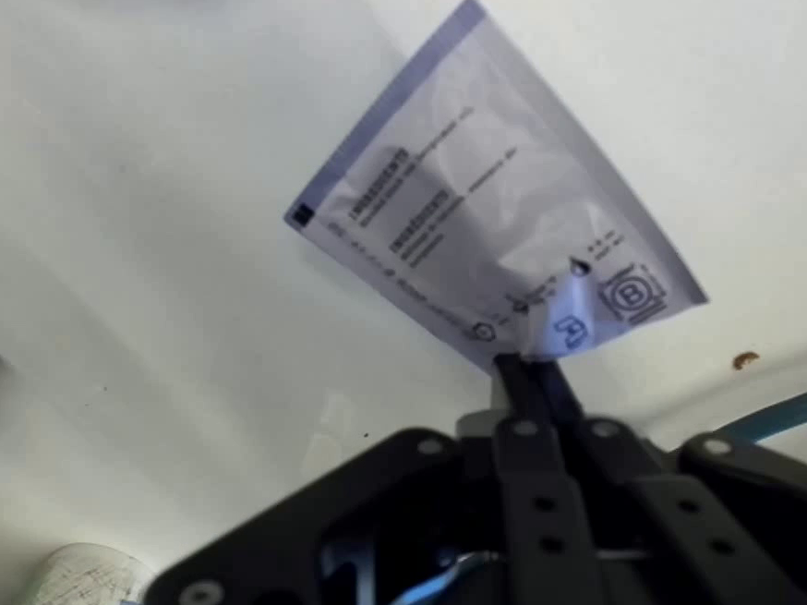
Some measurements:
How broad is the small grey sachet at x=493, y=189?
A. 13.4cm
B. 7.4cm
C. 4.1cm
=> B.
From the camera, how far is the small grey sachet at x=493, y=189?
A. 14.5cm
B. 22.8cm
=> A.
